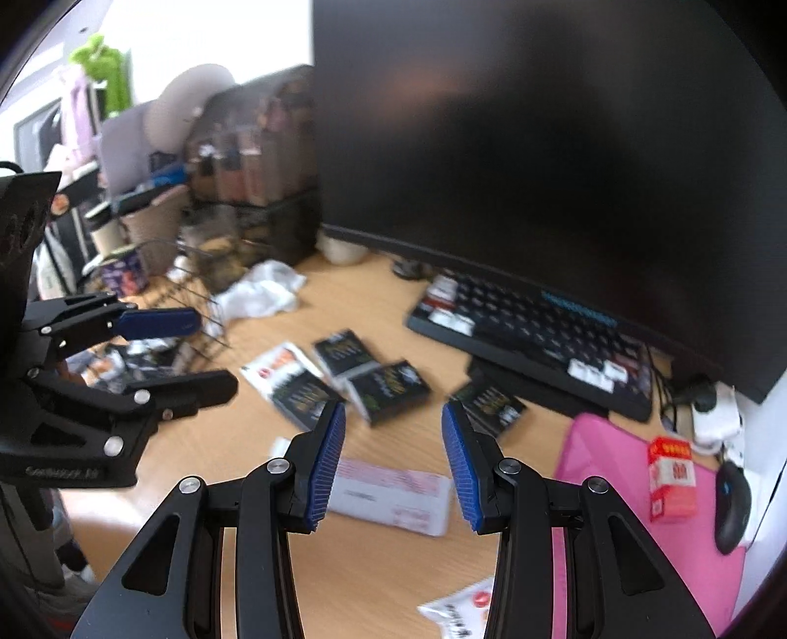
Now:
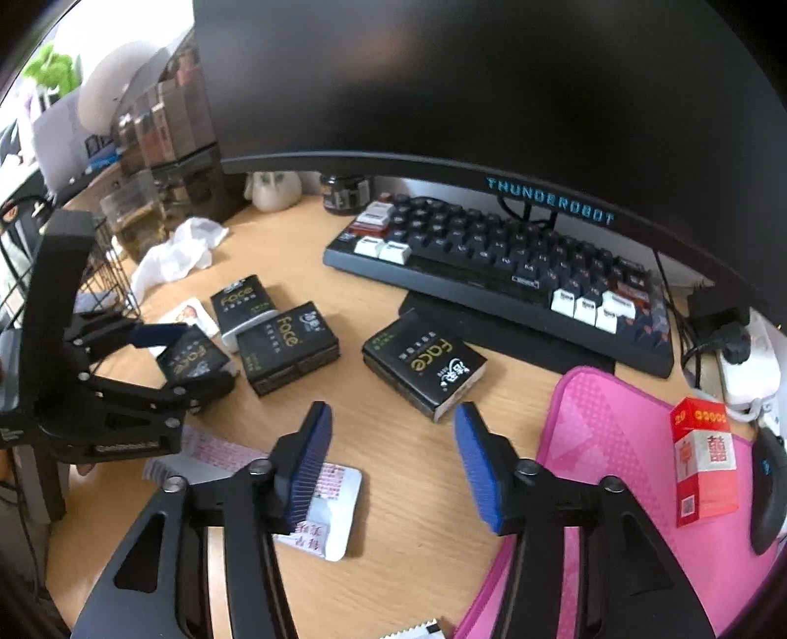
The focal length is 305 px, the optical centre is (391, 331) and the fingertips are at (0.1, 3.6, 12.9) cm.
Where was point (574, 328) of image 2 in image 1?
[584, 388]
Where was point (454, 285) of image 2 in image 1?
[505, 354]
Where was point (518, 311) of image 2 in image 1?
[547, 375]
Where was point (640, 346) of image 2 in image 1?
[630, 401]
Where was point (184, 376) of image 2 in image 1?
[308, 409]
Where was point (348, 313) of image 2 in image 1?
[428, 369]
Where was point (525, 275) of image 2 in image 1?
[552, 348]
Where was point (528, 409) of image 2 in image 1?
[551, 441]
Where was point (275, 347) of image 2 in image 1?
[388, 393]
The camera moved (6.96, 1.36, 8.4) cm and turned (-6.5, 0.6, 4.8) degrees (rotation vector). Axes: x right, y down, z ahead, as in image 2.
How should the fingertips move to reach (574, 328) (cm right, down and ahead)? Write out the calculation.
Same point in image 1: (584, 388)
Lens distortion: too large to triangulate
Depth by eye ≈ 18.7 cm
Right of the camera ≈ 12.9 cm
Down from the camera ≈ -0.2 cm
Offset = (right, down, depth) − fingertips = (12.9, -0.2, 18.7) − (0.1, 3.6, 12.9) = (12.8, -3.8, 5.8) cm
Between the fingers? no
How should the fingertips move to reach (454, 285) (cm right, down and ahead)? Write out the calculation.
Same point in image 1: (505, 354)
Lens distortion: too large to triangulate
Depth by eye ≈ 21.7 cm
Right of the camera = (x − centre x) × depth ÷ focal length = (454 − 391) × 21.7 ÷ 305 = 4.5 cm
Down from the camera = (y − centre y) × depth ÷ focal length = (285 − 331) × 21.7 ÷ 305 = -3.3 cm
Offset = (right, down, depth) − fingertips = (4.5, -3.3, 21.7) − (0.1, 3.6, 12.9) = (4.4, -6.9, 8.8) cm
Between the fingers? no
